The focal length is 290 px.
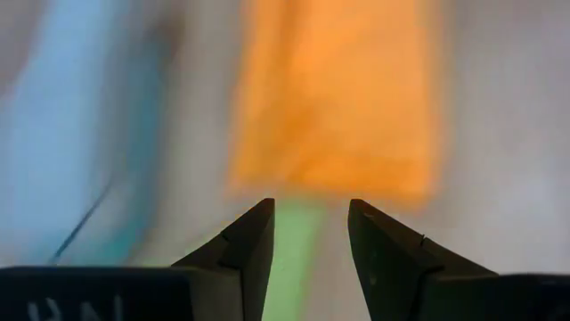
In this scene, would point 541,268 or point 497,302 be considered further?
point 541,268

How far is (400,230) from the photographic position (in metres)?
0.077

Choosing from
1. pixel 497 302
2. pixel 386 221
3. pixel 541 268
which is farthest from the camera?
pixel 541 268

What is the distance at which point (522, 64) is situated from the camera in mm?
251

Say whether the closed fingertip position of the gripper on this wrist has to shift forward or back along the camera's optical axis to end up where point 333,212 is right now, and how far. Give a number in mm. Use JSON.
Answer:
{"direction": "forward", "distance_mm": 115}

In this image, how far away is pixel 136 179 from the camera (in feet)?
0.761

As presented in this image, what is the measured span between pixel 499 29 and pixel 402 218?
19.7 cm

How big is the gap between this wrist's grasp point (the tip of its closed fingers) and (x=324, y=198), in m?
0.119

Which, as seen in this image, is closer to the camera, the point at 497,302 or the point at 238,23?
the point at 497,302

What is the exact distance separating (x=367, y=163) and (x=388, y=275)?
0.163 meters

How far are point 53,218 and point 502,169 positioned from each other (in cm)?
36.2

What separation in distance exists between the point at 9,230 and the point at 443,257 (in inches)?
11.93

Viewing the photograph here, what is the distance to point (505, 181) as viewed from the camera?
9.04 inches

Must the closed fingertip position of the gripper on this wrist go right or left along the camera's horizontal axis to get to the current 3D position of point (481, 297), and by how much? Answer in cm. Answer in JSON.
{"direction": "right", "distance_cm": 1.9}

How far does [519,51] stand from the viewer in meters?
0.254

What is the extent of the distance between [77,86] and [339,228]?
25.5 centimetres

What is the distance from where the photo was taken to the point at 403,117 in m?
0.236

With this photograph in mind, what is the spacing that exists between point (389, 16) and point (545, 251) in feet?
0.741

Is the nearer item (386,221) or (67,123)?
(386,221)

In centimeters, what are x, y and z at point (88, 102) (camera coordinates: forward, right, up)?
(24.7, -17.2, 5.2)

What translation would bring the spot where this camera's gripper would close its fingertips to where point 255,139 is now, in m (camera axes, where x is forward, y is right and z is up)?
(0.122, -0.036, 0.038)

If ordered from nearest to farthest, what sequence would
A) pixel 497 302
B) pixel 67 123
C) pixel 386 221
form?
pixel 497 302
pixel 386 221
pixel 67 123

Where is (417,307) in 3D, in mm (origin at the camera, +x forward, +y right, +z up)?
(61, 28, -31)

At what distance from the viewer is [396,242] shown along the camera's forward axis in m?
0.069

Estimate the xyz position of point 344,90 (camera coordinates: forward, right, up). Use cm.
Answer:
(24.0, 4.7, 6.1)

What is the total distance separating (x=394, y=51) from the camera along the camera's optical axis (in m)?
0.245

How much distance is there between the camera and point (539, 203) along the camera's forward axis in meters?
0.226
